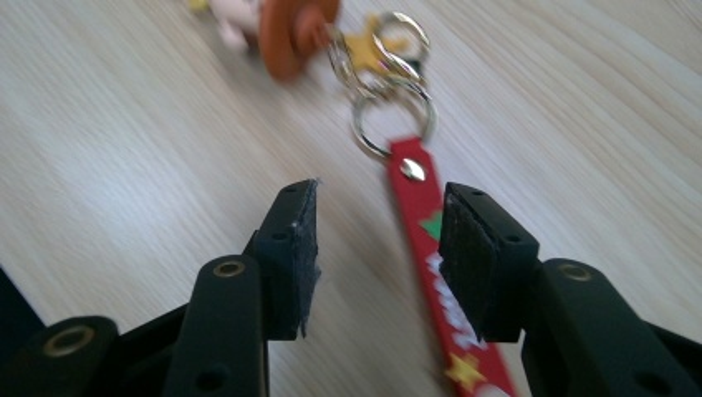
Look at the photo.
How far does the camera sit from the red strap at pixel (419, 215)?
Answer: 12.7 cm
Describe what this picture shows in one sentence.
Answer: A black two-fingered gripper is held over a keychain with a red strap, metal rings and a partly visible figurine, lying on a pale wood-grain surface.
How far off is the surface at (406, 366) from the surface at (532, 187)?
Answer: 8.1 cm
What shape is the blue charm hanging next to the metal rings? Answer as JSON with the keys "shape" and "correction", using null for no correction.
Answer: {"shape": "star", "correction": "The charm is yellow-gold, not blue."}
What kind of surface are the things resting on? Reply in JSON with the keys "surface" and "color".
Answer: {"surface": "wood-grain surface", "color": "light beige"}
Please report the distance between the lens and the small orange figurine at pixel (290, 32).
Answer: 12.1 cm
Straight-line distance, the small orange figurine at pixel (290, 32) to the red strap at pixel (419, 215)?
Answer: 7.7 cm
